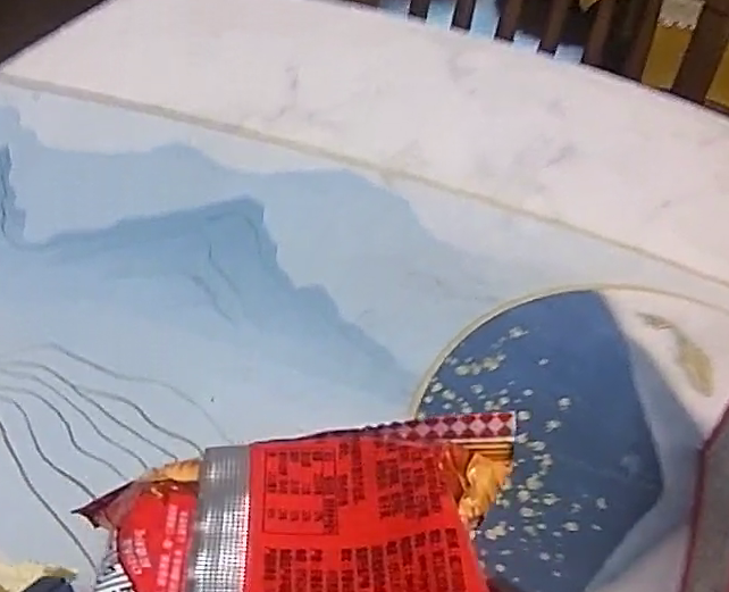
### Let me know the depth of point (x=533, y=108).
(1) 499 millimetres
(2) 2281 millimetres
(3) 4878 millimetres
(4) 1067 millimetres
1

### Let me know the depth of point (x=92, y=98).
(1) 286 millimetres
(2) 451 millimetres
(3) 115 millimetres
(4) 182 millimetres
2

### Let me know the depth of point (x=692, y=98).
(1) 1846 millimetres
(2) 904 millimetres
2

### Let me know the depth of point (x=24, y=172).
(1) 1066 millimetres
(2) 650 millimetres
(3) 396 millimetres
3

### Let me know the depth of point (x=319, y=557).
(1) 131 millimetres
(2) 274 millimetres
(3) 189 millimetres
1

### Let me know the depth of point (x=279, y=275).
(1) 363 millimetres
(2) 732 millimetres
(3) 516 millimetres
1

